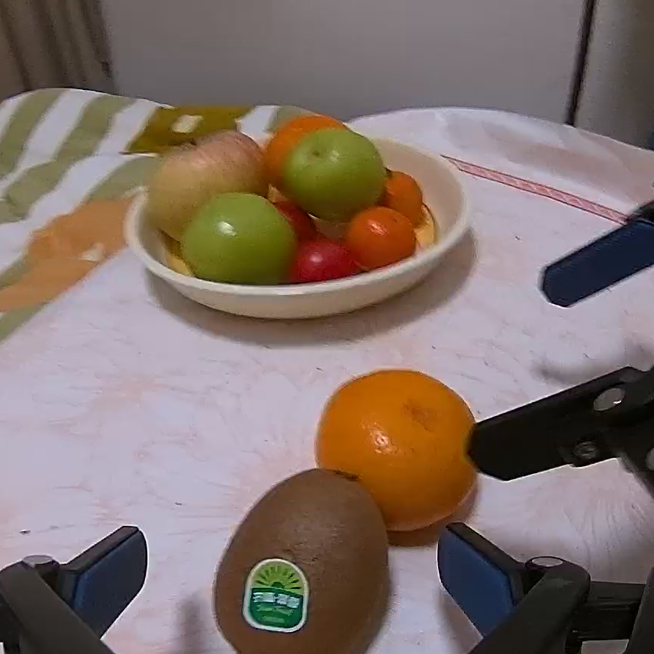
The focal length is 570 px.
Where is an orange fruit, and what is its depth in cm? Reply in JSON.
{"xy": [393, 428], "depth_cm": 17.9}
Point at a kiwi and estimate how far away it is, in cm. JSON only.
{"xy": [300, 590], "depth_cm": 15.0}
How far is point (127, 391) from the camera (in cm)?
26.4
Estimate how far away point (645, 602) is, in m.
0.08
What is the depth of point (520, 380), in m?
0.25
